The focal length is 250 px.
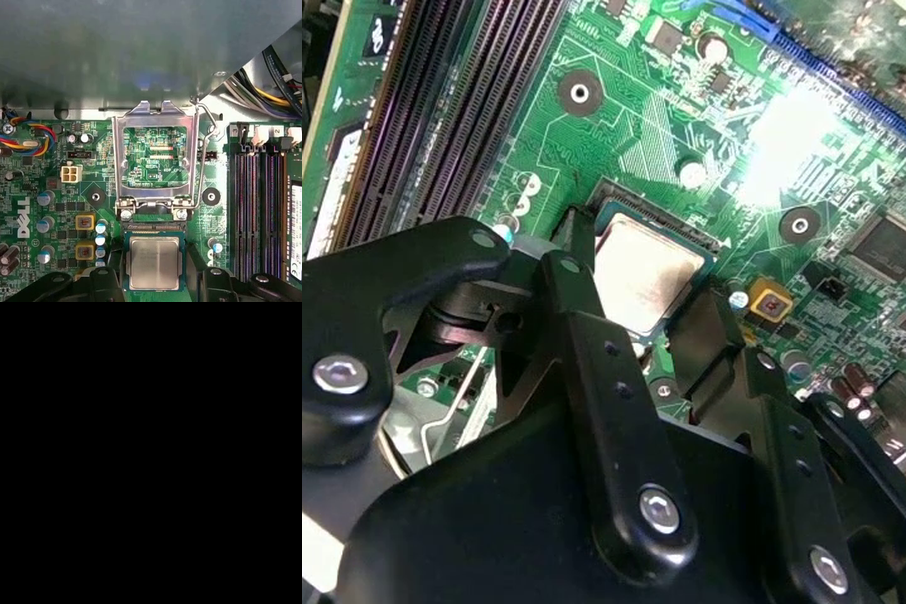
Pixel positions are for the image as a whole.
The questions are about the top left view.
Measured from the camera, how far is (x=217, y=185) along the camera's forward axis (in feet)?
0.545

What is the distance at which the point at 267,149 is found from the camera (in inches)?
6.33

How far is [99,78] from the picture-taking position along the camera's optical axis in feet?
0.337

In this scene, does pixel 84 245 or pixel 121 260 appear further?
pixel 84 245

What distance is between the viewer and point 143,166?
16.2cm

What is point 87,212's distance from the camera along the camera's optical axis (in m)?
0.155

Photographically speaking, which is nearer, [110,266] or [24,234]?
[110,266]

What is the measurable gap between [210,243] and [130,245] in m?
0.053

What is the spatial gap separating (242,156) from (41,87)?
12.5 centimetres

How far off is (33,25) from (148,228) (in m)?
0.129

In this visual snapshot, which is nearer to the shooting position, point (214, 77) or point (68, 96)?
point (214, 77)

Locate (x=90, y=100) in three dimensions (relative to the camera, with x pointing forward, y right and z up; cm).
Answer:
(14.4, -3.5, 2.9)

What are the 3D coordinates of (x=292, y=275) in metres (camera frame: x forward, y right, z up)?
(0.150, 0.085, -0.074)

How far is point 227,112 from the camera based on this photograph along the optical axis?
7.00 inches

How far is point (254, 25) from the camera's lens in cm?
6.2

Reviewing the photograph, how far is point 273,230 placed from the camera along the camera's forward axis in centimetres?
16.2

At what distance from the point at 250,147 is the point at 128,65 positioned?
0.323ft
